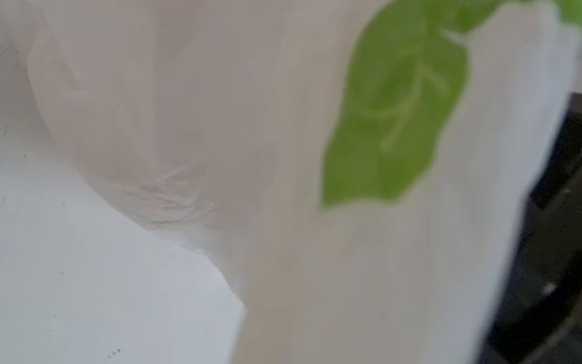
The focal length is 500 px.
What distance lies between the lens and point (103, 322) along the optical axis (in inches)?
10.56

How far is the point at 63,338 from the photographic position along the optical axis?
0.258 m

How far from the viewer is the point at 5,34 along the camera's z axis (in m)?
0.258

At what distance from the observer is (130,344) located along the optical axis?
27.3cm

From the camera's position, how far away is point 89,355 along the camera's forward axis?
0.263 m
